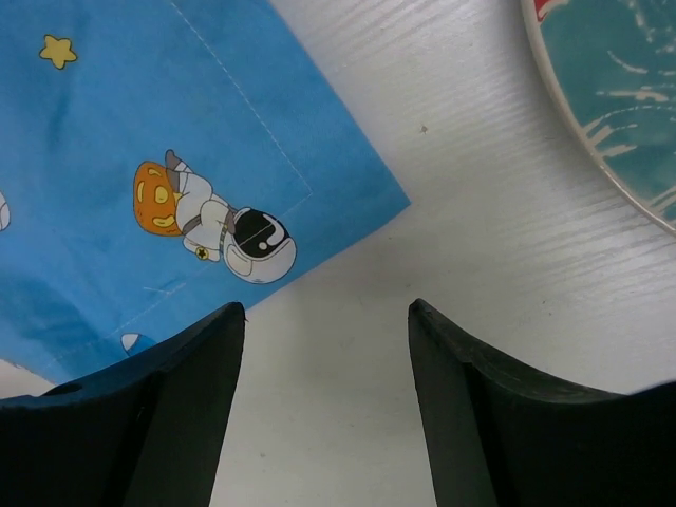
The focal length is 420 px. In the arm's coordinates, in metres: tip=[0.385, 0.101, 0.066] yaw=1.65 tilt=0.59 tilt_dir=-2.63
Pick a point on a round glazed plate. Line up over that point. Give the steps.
Round glazed plate: at (604, 52)
Spot straight below the gripper: (349, 276)
Error right in the picture ≈ 0.079 m
Error up in the picture ≈ 0.082 m
Picture right, in the arm's axes = (cos(yaw), sin(yaw)) = (cos(1.65), sin(1.65)) = (-0.079, 0.997)
Picture up, in the arm's axes = (-sin(yaw), cos(yaw)) = (-0.997, -0.079)
Move = error right · picture right + error up · picture up = 0.079 · (-0.079, 0.997) + 0.082 · (-0.997, -0.079) = (-0.088, 0.072) m
Goal = tip + move = (0.385, 0.101) + (-0.088, 0.072) = (0.297, 0.173) m
Length of the move = √((-0.088)² + 0.072²) = 0.114 m
Lined up before the move (within 0.02 m)? 0.114 ≥ 0.02, so no
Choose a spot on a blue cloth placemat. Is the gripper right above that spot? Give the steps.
Blue cloth placemat: at (186, 168)
Spot straight below the gripper: (349, 276)
Error right in the picture ≈ -0.069 m
Error up in the picture ≈ 0.046 m
Picture right, in the arm's axes = (cos(yaw), sin(yaw)) = (cos(1.65), sin(1.65)) = (-0.079, 0.997)
Picture up, in the arm's axes = (-sin(yaw), cos(yaw)) = (-0.997, -0.079)
Move = error right · picture right + error up · picture up = -0.069 · (-0.079, 0.997) + 0.046 · (-0.997, -0.079) = (-0.040, -0.072) m
Goal = tip + move = (0.385, 0.101) + (-0.040, -0.072) = (0.345, 0.029) m
Length of the move = √((-0.040)² + (-0.072)²) = 0.082 m
Lined up (within 0.02 m)? 0.082 ≥ 0.02, so no
